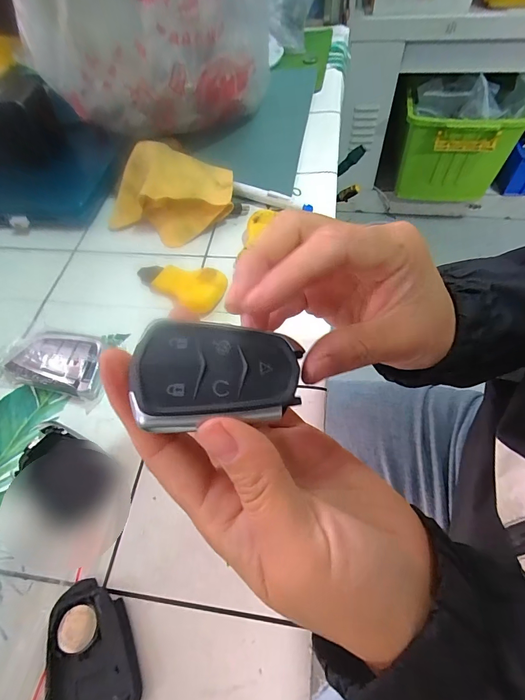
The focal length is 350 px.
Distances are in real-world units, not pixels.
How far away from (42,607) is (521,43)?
146.1cm

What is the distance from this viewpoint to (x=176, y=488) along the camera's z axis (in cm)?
12.5

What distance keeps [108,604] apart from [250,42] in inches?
20.80

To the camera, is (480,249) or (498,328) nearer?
(498,328)

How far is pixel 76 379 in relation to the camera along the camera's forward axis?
0.23 meters

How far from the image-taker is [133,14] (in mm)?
277

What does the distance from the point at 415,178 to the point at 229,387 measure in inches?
52.11

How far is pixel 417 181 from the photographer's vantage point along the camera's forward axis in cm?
118.9

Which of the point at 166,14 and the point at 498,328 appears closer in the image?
the point at 498,328

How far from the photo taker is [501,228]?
1339 millimetres

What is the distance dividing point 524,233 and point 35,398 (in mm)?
1660

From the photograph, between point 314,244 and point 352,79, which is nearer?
point 314,244

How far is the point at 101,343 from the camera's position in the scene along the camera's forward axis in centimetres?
24.0

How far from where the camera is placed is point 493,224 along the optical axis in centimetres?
133.4

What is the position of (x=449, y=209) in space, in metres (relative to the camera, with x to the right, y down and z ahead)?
(0.700, -0.526, 1.318)

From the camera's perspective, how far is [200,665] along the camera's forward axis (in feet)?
0.52

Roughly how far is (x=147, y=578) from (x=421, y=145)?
1.31 meters

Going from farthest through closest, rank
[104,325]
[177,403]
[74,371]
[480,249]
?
[480,249] > [104,325] > [74,371] > [177,403]

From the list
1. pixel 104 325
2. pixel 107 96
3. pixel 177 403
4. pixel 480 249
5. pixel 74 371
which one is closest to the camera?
pixel 177 403

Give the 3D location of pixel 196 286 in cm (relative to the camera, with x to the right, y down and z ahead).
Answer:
(-4.8, -4.6, 25.5)

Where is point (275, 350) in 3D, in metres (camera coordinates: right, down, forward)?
(0.005, 0.000, 0.132)

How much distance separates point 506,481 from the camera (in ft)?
0.67

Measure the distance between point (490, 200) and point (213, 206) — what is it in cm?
138.2
